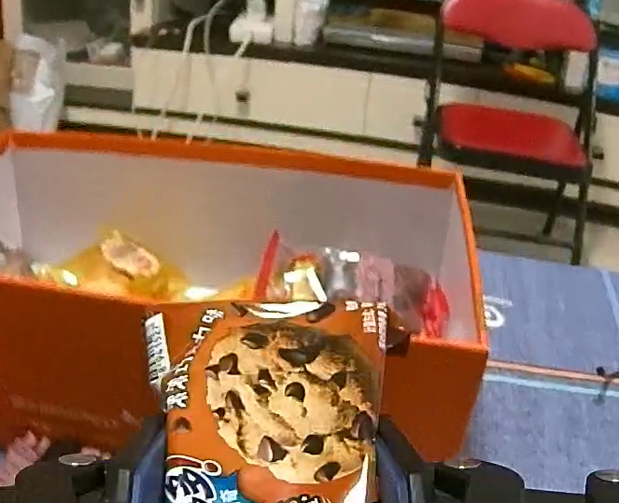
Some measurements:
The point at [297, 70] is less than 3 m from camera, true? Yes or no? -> Yes.
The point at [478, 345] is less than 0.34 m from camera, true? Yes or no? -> Yes.
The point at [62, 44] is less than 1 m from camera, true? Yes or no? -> No.
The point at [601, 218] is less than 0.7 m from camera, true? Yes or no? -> No.
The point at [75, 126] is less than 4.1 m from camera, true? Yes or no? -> Yes.
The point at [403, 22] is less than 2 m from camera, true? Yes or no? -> Yes.
